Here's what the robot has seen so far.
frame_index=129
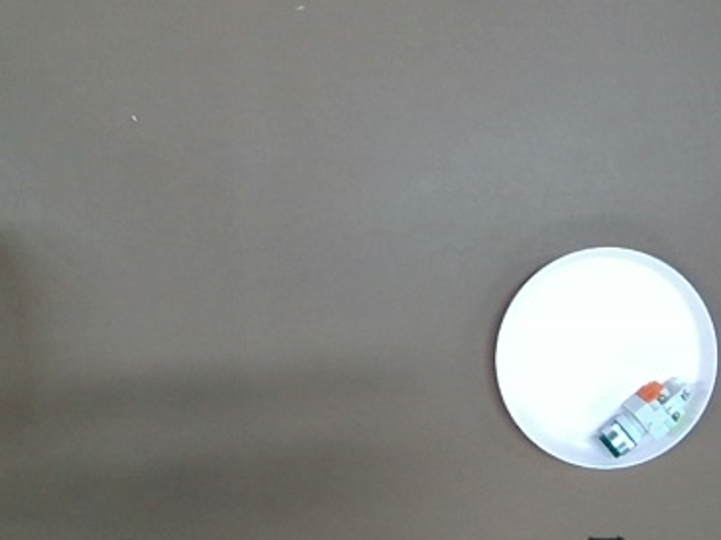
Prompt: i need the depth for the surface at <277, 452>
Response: Roughly 65.4 cm.

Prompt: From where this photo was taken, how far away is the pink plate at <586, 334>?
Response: Estimated at 62.7 cm.

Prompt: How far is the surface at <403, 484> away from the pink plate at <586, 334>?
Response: 20.1 cm or so.

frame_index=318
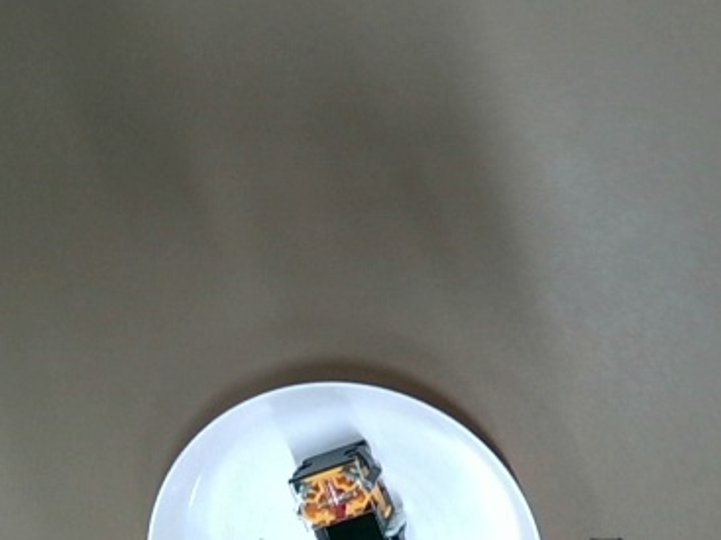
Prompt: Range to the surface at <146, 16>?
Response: Somewhere near 34.5 cm.

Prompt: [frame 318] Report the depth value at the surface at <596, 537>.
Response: Approximately 34.1 cm.

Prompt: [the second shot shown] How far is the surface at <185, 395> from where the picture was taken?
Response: It's roughly 36.6 cm from the lens.

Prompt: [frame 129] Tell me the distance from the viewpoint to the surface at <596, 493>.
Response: About 63.6 cm.

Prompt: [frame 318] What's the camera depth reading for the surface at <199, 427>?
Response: I'd say 36.7 cm.

